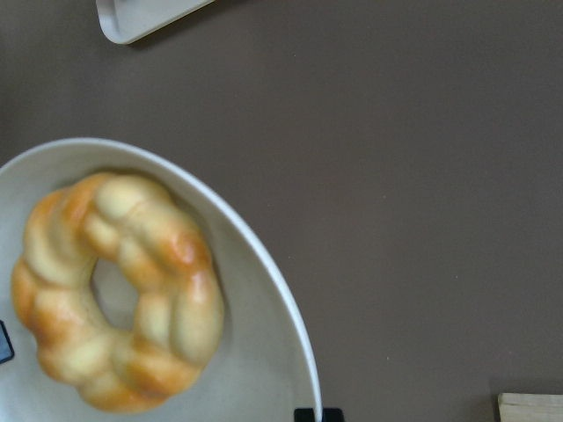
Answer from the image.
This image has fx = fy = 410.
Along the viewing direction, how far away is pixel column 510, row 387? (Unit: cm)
30.8 centimeters.
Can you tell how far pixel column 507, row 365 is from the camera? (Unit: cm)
30.9 centimeters.
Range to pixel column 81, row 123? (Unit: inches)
19.3 inches.
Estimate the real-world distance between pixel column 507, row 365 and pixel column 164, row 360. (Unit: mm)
266 millimeters.
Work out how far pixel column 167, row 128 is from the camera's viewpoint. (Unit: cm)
43.4 centimeters.
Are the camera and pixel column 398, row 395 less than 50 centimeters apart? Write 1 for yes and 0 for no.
1
